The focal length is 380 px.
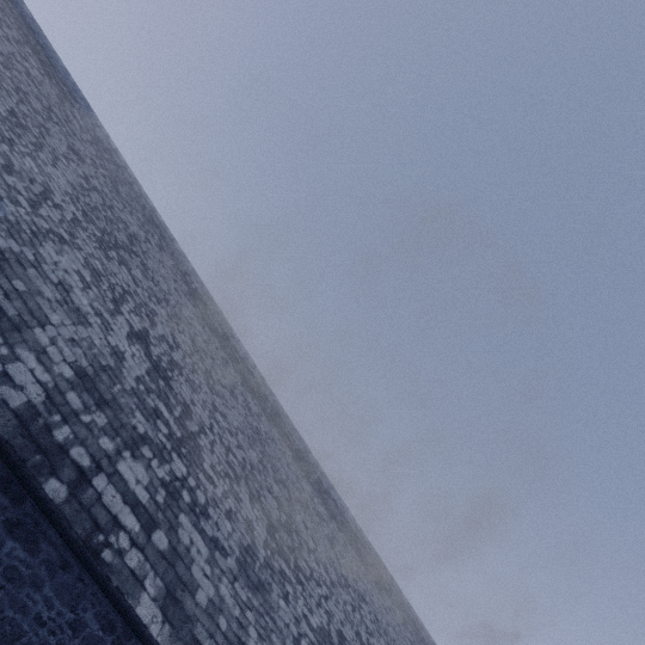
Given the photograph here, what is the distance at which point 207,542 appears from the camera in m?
6.94

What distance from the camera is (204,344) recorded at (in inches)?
451

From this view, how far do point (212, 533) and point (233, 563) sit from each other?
0.78 metres

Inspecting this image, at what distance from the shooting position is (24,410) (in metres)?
5.11

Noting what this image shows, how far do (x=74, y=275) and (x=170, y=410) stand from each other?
3388mm

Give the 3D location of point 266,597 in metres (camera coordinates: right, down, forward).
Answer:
(-1.19, 5.77, 7.68)

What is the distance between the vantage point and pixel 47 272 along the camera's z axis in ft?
22.6

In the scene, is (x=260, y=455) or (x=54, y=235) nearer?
(x=54, y=235)

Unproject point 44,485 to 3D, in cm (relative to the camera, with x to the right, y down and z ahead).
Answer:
(-371, 217, 479)

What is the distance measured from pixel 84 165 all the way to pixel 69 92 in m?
3.73

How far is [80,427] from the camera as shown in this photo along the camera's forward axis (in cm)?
578

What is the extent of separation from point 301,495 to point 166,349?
6.48 metres

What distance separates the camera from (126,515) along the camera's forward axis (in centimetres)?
566

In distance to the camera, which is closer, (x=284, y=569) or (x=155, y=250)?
(x=284, y=569)

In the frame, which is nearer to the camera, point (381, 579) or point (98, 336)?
point (98, 336)

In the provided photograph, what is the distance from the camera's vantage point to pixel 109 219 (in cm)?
1011

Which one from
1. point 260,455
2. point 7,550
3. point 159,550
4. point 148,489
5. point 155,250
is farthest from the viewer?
point 155,250

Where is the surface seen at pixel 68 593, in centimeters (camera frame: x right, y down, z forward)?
(-342, 363, 478)

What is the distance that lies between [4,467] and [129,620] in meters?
2.68

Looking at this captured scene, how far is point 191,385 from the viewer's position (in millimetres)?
9477

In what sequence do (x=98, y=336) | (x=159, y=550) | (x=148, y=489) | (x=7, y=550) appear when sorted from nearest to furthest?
(x=7, y=550) → (x=159, y=550) → (x=148, y=489) → (x=98, y=336)

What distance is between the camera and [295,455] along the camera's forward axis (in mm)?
13407

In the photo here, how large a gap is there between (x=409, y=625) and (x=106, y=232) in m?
17.0
